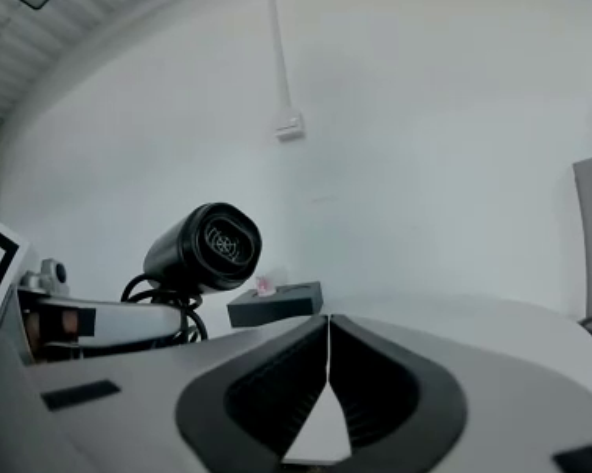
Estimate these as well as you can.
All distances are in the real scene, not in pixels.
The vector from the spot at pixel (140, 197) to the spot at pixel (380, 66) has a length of 1053mm.
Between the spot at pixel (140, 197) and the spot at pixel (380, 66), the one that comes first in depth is the spot at pixel (380, 66).
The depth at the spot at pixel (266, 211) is 763mm.
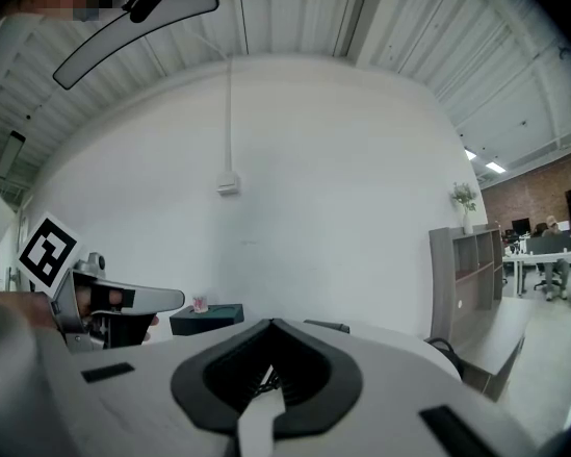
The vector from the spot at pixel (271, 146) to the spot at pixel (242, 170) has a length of 185mm.
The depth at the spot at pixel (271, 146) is 706mm.
